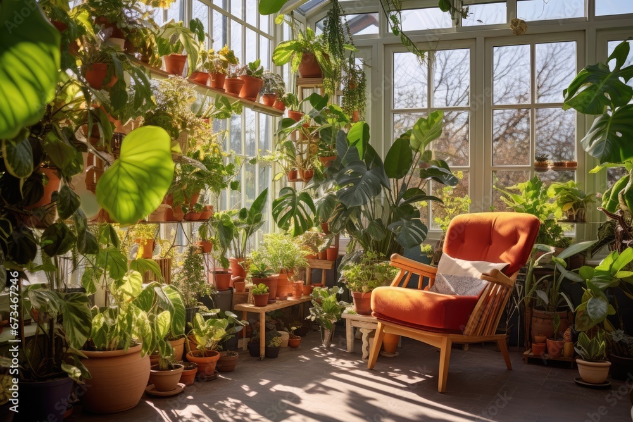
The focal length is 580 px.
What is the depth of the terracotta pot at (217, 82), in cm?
396.3
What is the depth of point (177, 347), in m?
3.576
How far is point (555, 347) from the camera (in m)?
4.105
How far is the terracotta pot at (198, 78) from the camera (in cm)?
381.6
